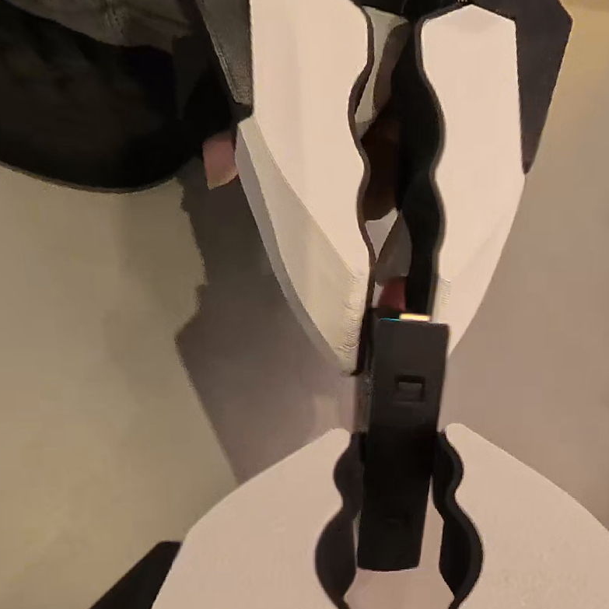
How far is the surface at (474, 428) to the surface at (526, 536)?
About 164 mm
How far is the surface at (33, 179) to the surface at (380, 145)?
About 134 mm
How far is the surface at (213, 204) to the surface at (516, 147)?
About 147 mm
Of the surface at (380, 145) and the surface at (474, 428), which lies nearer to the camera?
The surface at (380, 145)
